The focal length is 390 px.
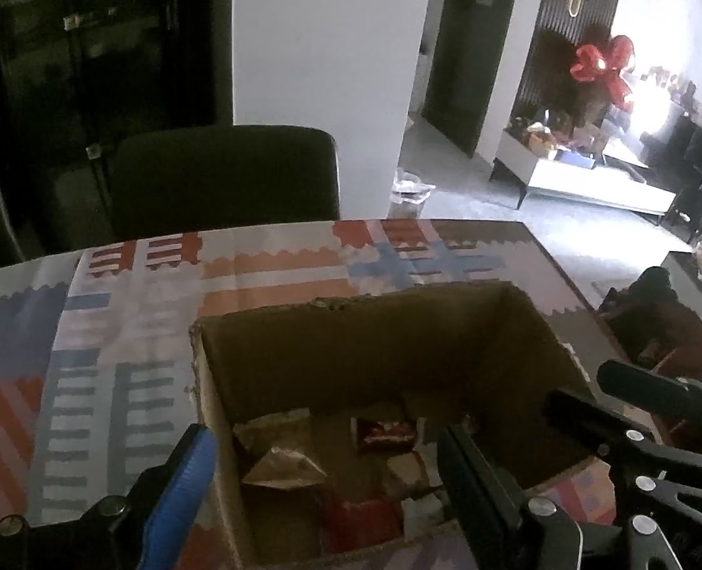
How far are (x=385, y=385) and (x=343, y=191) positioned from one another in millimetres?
1199

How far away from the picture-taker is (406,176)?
1.75 m

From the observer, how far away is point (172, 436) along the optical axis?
299 millimetres

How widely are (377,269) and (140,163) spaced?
0.40 metres

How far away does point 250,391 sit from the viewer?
10.57 inches

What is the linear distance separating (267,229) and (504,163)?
219.6cm

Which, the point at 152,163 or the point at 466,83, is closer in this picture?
the point at 152,163

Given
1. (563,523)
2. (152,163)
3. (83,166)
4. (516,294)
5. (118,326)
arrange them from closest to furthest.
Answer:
(563,523) < (516,294) < (118,326) < (152,163) < (83,166)

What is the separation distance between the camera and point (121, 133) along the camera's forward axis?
3.601 feet

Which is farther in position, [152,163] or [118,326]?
[152,163]

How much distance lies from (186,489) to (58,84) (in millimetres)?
1434

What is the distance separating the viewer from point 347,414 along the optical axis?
1.086ft

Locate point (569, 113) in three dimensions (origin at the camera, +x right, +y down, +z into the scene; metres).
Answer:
(1.485, -1.205, 2.127)

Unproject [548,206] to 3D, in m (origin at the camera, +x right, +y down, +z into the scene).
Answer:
(1.338, -0.564, 2.330)

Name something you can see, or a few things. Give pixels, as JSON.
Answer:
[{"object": "open cardboard box", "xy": [218, 401]}]

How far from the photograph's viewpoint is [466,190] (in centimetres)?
229.1

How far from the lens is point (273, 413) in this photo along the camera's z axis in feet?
0.99

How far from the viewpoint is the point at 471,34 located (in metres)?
2.46
